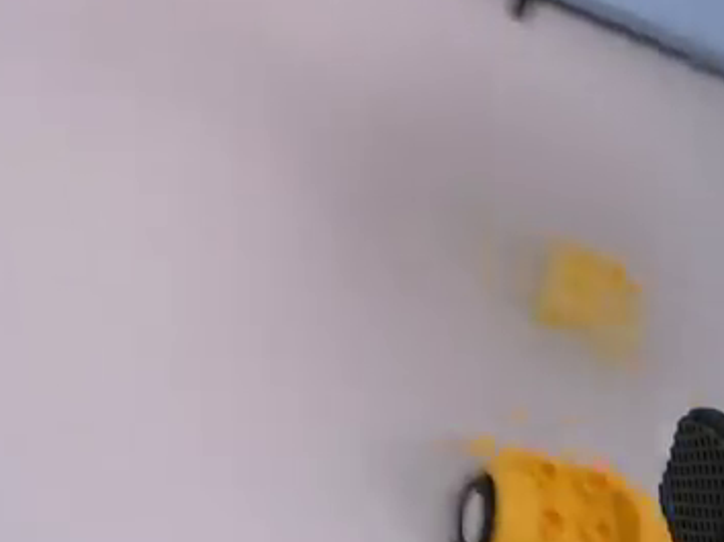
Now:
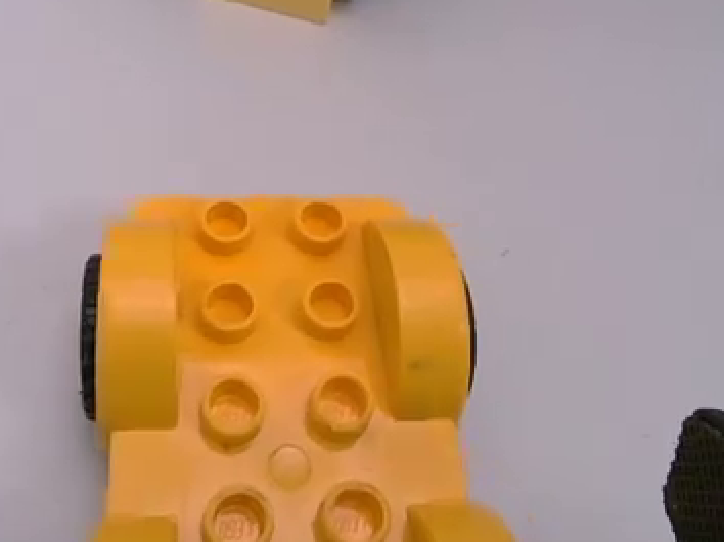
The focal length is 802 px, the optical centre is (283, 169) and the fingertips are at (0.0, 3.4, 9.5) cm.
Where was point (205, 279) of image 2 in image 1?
[540, 502]
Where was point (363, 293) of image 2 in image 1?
[615, 531]
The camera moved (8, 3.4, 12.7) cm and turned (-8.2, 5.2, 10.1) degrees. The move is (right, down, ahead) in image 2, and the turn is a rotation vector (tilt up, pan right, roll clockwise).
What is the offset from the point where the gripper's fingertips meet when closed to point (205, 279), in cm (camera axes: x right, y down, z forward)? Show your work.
In image 1: (540, 502)
Lens distortion: small
Corrected for the turn = (540, 502) rotated by (8.2, -5.2, -10.1) degrees = (494, 328)
Disparity in x = 494 - 205 = 289 px
Pixels from centre = 494 - 283 = 211 px
Depth = (focal length * move right - pixels from centre * move ahead) / disparity = (802 * 8 - 211 * 12.7) / 289 = (6416 - 2679.7) / 289 = 3736.3 / 289 = 12.9 cm
Right of the camera = (x - centre x) * depth / focal length = (205 - 283) * 12.9 / 802 = -1.3 cm
Down from the camera = (y - centre y) * depth / focal length = (279 - 169) * 12.9 / 802 = 1.8 cm
From the fingertips = (right, down, depth) - fingertips = (-1.3, 1.8, 12.9) - (0.0, 3.4, 9.5) = (-1.3, -1.6, 3.4) cm
Would closing now pinch that exact spot? no
